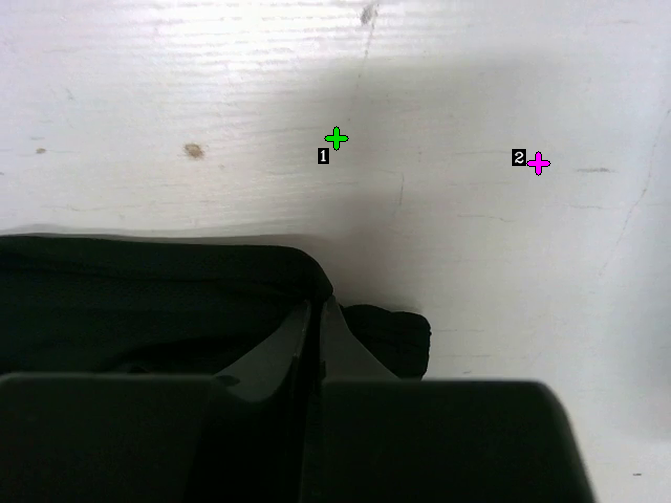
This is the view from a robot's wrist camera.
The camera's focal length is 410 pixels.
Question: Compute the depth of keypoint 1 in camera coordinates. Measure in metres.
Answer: The z-distance from the camera to keypoint 1 is 0.143m.

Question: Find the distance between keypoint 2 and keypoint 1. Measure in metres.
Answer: Keypoint 2 and keypoint 1 sit about 0.073m from each other.

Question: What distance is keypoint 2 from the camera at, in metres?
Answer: The estimated depth of keypoint 2 from the camera is 0.146m.

